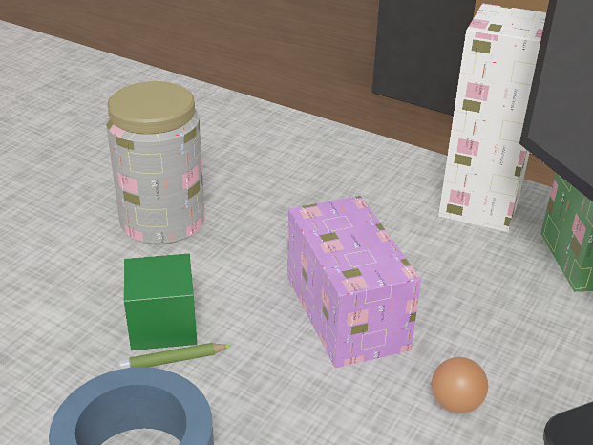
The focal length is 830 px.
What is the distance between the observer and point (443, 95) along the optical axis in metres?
2.34

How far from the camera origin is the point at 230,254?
0.80 meters

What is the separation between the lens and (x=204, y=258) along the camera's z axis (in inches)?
31.14

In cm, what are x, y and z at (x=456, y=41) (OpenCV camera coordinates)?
(42.9, -48.4, 224.2)

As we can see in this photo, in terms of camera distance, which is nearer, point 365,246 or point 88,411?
point 88,411

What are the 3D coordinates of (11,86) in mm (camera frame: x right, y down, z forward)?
(-372, -178, 1078)

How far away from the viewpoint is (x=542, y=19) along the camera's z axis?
0.76 m

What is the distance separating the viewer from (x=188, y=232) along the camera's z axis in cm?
80.7

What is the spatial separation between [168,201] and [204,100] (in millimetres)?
311

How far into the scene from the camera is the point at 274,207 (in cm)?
86.2

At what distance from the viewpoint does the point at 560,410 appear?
64.5 centimetres

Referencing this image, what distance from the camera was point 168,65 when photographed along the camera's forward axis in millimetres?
2605

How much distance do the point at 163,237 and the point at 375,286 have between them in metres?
0.25

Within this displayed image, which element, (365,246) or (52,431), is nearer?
(52,431)

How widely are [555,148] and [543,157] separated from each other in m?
0.02

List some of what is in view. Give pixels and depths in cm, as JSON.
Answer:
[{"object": "box", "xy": [491, 117], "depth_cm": 77.3}, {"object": "ball", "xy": [459, 385], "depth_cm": 61.4}, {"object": "jar", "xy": [157, 161], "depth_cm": 74.6}, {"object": "pen", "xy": [172, 355], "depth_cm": 67.1}]

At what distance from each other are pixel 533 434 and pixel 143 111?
423 mm
